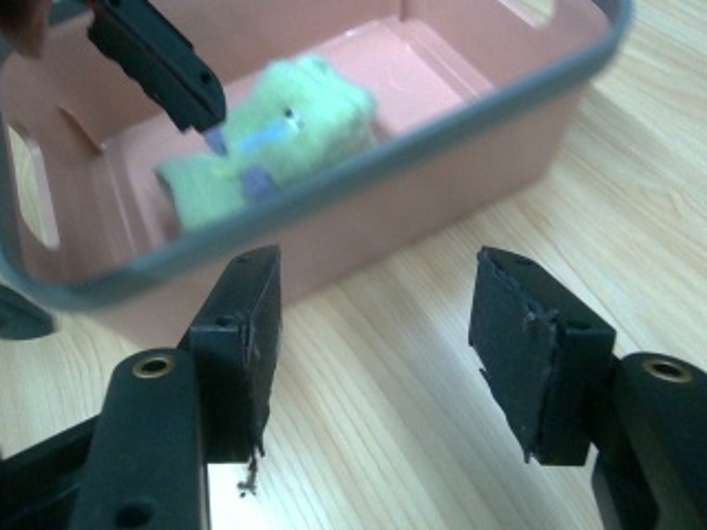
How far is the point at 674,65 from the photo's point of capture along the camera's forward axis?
11.72 inches

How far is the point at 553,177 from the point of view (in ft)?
0.870

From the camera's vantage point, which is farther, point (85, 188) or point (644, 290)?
point (85, 188)

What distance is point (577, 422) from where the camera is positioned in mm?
77

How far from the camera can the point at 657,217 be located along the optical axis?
0.812 ft

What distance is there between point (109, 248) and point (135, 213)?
0.028 metres

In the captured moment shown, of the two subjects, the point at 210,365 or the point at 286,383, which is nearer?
the point at 210,365

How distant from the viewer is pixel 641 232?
24.3cm

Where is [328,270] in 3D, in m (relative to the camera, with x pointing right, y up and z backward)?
(-0.012, -0.003, -0.230)

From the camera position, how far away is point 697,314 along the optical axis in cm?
22.1

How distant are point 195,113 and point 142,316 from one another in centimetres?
9.1

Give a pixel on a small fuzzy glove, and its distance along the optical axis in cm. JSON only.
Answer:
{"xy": [266, 151], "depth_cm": 23.5}

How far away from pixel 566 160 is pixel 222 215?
18.9 centimetres

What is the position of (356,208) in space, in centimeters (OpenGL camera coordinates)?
(0.1, 2.3, -19.5)

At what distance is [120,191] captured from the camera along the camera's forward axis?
28.7cm

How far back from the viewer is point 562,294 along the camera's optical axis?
0.270ft

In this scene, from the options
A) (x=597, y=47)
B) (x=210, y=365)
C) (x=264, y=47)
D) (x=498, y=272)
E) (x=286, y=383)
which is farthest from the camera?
(x=264, y=47)
